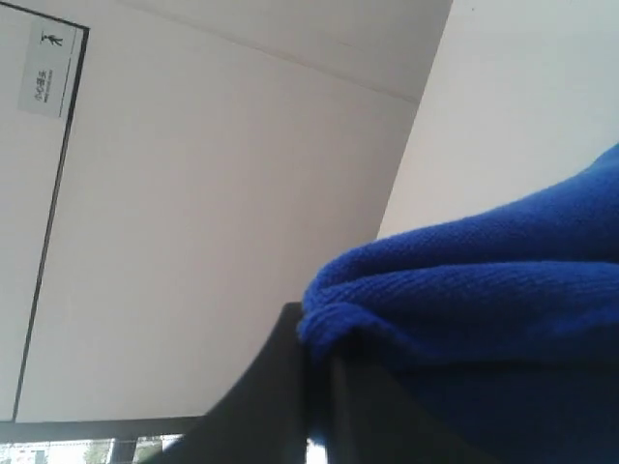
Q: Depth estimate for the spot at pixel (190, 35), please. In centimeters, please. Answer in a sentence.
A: The spot at pixel (190, 35) sits 82.6cm from the camera.
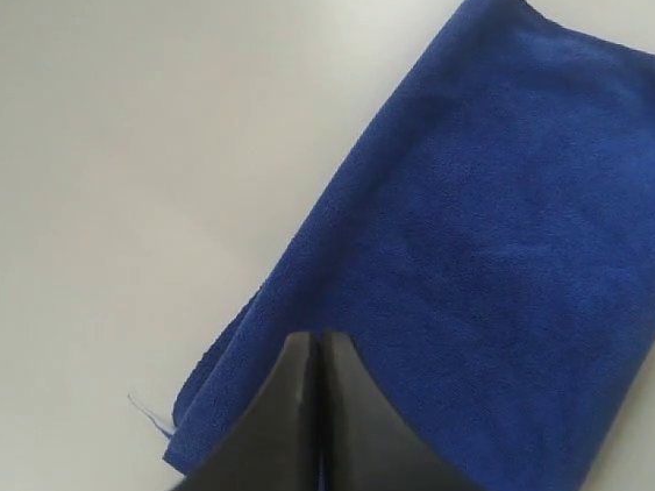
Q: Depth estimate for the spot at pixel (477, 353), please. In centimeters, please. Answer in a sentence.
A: The spot at pixel (477, 353) sits 27.6cm from the camera.
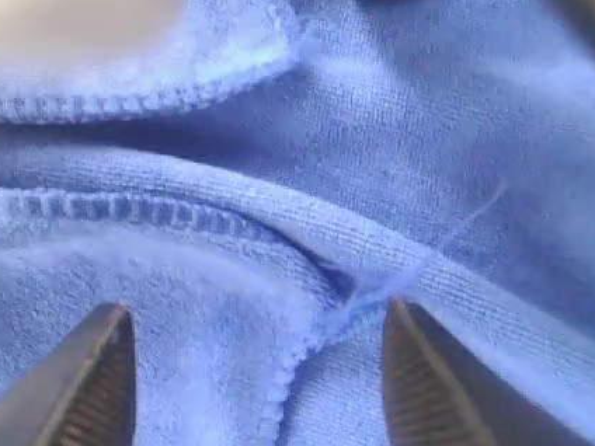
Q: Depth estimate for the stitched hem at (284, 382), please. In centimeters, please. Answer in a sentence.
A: The stitched hem at (284, 382) sits 17.5cm from the camera.
